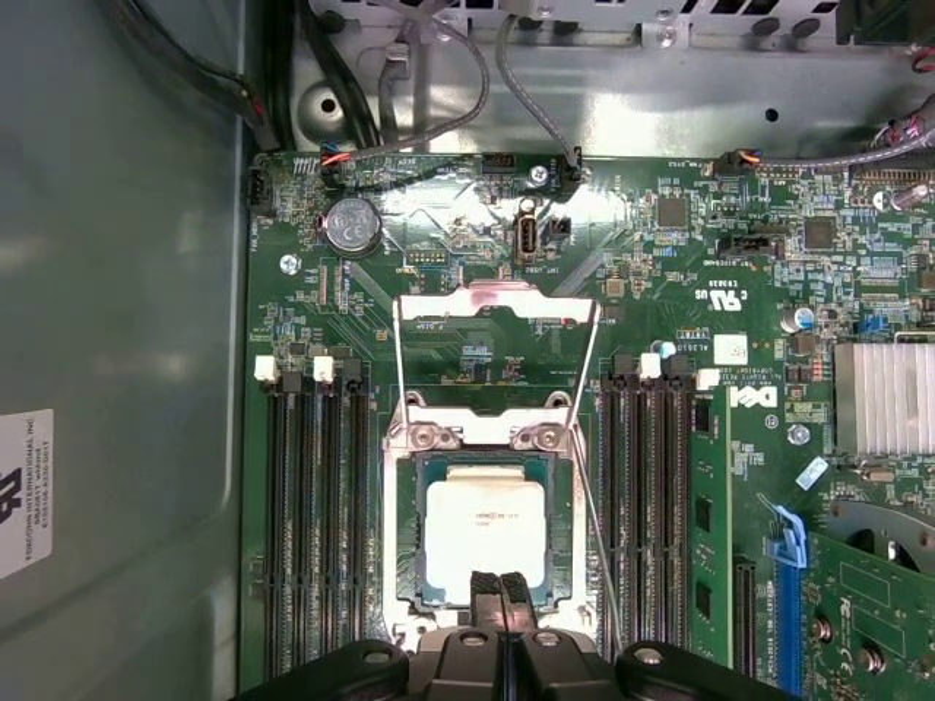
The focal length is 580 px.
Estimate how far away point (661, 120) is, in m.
0.239
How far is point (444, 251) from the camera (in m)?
0.221
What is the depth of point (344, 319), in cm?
21.9
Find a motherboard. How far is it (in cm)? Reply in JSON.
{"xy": [634, 386], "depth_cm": 21.3}
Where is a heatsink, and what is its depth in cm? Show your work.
Pixel: (884, 380)
Edges: (884, 345), (884, 454)
Size in the image = 454 - 345 = 109 px
Actual size ≈ 4.1 cm
Distance from the camera = focal length × actual size / size in the image = 580 × 4.1 / 109 = 21.8 cm
